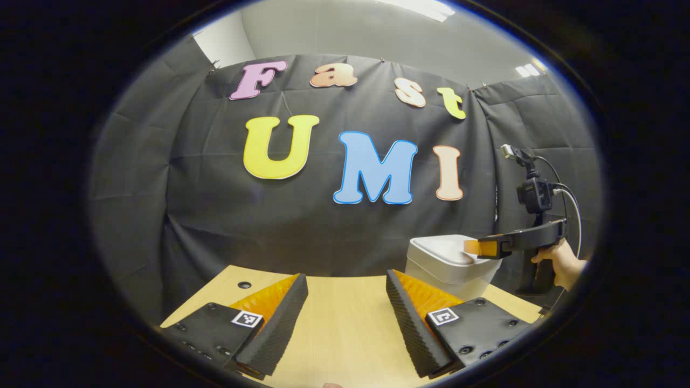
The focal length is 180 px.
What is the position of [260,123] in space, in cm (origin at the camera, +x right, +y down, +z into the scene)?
(-37.2, -38.0, 63.6)

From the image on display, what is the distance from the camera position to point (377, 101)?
698mm

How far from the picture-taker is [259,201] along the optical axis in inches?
25.58

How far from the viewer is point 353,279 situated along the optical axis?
0.70 m

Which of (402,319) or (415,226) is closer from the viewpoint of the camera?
(402,319)

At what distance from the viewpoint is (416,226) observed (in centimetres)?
70.7

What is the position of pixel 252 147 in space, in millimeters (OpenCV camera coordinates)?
(-393, -248, 635)

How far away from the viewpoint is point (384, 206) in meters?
0.71

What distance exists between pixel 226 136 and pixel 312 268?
2.600 feet

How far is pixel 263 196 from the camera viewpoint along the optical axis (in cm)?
65.2

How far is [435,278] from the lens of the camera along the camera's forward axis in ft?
0.92

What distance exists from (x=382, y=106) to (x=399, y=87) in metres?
0.17

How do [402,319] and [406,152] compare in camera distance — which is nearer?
[402,319]

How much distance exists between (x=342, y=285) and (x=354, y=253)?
167mm

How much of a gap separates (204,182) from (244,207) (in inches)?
10.63

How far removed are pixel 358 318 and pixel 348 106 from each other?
0.94 metres

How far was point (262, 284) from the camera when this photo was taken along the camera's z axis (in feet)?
1.83

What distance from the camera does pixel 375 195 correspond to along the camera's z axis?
0.69 metres

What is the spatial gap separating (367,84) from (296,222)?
0.82 m

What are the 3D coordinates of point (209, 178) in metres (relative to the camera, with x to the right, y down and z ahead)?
(-0.622, -0.104, 0.614)

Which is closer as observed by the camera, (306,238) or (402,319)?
(402,319)
